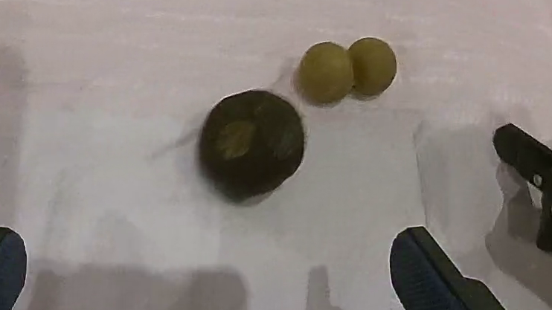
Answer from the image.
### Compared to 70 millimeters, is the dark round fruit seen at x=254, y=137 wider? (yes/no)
No

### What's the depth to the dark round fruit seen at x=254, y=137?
161 millimeters

